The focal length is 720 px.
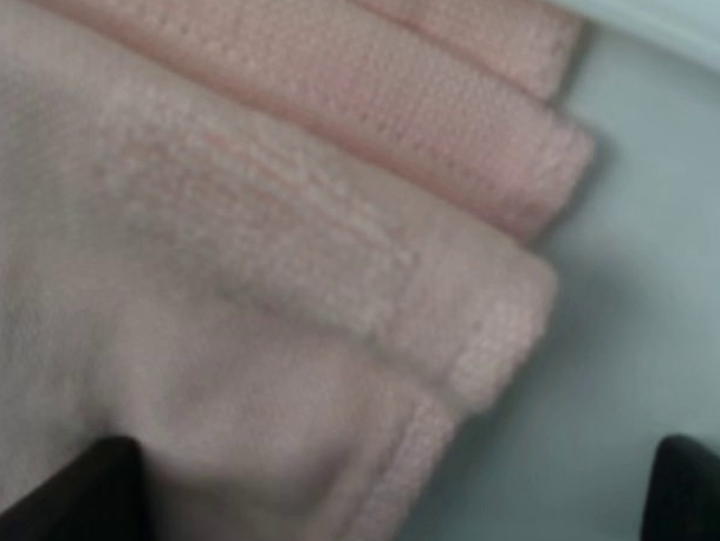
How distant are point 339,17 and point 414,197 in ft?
0.080

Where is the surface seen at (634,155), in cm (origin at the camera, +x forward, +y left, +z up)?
(9.7, -3.7, 1.5)

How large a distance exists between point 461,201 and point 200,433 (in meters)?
0.049

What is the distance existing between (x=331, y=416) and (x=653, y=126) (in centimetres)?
5.8

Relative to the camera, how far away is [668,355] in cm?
10.8

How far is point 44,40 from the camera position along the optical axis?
90 millimetres

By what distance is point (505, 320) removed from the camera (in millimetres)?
90

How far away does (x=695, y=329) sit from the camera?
4.18 inches

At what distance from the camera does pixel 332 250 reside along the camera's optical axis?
92mm

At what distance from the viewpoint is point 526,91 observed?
0.310 feet

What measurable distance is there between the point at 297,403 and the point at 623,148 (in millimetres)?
56

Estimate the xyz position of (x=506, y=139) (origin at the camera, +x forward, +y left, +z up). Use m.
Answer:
(0.096, -0.019, 0.017)

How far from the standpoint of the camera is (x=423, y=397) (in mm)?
97

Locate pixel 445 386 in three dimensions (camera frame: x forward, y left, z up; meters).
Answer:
(0.095, -0.011, -0.015)

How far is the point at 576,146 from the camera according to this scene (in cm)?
9.5

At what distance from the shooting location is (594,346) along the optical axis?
0.353 feet

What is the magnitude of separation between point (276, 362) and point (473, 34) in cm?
5.1

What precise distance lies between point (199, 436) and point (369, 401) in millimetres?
25
